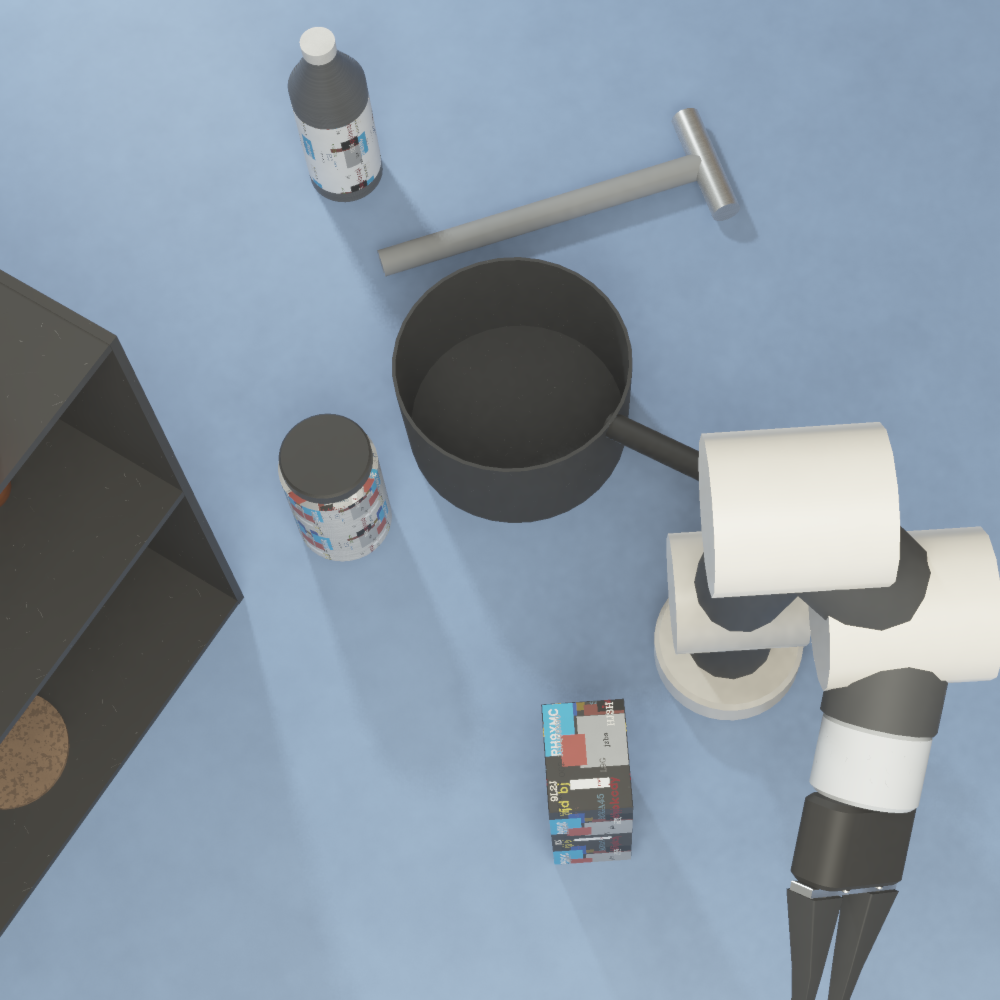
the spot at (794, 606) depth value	5 ft
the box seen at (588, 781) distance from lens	5 ft
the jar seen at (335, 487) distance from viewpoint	5 ft
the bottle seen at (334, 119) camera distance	6 ft
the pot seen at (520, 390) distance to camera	6 ft
